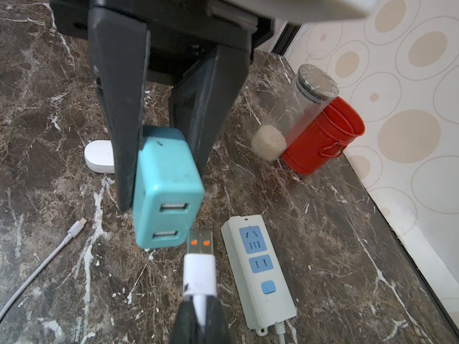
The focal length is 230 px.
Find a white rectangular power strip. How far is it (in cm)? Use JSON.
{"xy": [267, 304], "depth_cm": 27.6}
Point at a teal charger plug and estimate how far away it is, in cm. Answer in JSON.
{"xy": [169, 192], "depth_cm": 9.0}
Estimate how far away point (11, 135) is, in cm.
30.8
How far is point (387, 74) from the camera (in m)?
0.515
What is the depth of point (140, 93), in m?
0.096
